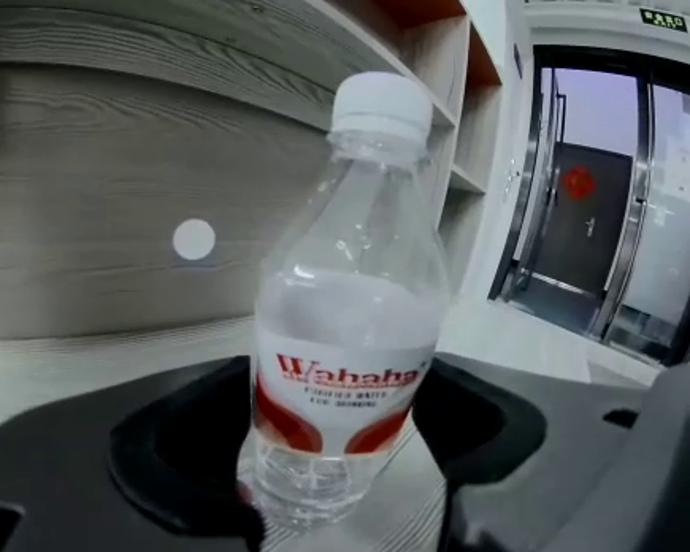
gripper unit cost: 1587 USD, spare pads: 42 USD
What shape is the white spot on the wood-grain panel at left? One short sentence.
It's round.
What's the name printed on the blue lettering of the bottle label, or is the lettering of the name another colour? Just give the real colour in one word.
Red
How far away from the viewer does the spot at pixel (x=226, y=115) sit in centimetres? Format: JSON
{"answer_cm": 20.6}
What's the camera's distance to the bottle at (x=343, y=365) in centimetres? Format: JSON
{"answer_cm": 5.7}
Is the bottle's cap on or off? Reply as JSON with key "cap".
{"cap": "on"}
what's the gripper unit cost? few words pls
1587 USD
